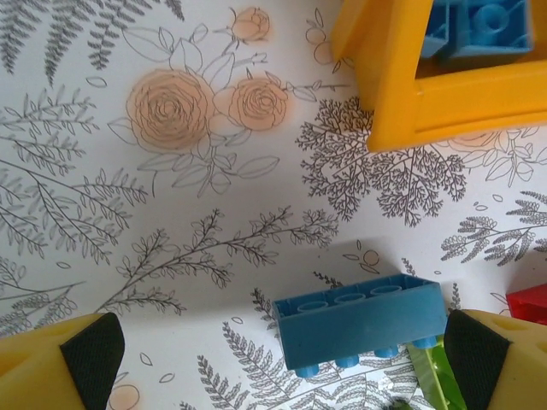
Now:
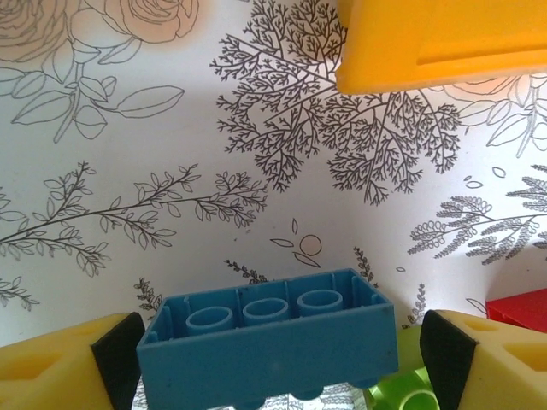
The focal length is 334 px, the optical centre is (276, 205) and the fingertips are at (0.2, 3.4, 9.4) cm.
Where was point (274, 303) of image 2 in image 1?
[355, 296]
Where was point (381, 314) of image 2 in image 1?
[432, 290]
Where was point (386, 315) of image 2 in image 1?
[435, 290]
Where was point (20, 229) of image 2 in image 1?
[175, 257]
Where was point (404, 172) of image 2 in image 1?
[430, 203]
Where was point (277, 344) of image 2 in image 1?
[367, 312]
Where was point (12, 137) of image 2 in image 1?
[171, 195]
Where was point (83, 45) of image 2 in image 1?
[215, 135]
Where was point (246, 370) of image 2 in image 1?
[349, 331]
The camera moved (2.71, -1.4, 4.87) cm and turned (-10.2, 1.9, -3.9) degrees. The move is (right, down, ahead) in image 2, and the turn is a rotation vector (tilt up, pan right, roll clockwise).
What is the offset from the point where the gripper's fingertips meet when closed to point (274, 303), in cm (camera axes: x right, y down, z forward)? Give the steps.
In image 1: (355, 296)
Lens distortion: small
Without the rotation = (355, 296) rotated by (10.2, -1.9, 3.9) degrees = (337, 239)
Disparity in y = 239 - 303 = -64 px
Pixels from centre = 239 - 205 = 34 px
Depth = (focal length * move down - pixels from centre * move ahead) / disparity = (334 * (-1.4) - 34 * 4.87) / (-64) = (-467.6 - 165.58) / (-64) = -633.18 / (-64) = 9.9 cm
Right of the camera = (x - centre x) * depth / focal length = (274 - 276) * 9.9 / 334 = -0.1 cm
Down from the camera = (y - centre y) * depth / focal length = (303 - 205) * 9.9 / 334 = 2.9 cm
Offset = (right, down, depth) - fingertips = (-0.1, 2.9, 9.9) - (0.2, 3.4, 9.4) = (-0.3, -0.5, 0.5) cm
Would closing now pinch that exact spot? maybe
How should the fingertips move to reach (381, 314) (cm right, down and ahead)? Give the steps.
In image 1: (432, 290)
Lens distortion: small
Without the rotation = (432, 290) rotated by (10.2, -1.9, 3.9) degrees = (410, 238)
Disparity in y = 238 - 314 = -76 px
Pixels from centre = 238 - 205 = 33 px
Depth = (focal length * move down - pixels from centre * move ahead) / disparity = (334 * (-1.4) - 33 * 4.87) / (-76) = (-467.6 - 160.71) / (-76) = -628.31 / (-76) = 8.3 cm
Right of the camera = (x - centre x) * depth / focal length = (381 - 276) * 8.3 / 334 = 2.6 cm
Down from the camera = (y - centre y) * depth / focal length = (314 - 205) * 8.3 / 334 = 2.7 cm
Offset = (right, down, depth) - fingertips = (2.6, 2.7, 8.3) - (0.2, 3.4, 9.4) = (2.4, -0.7, -1.1) cm
Would closing now pinch that exact spot? maybe
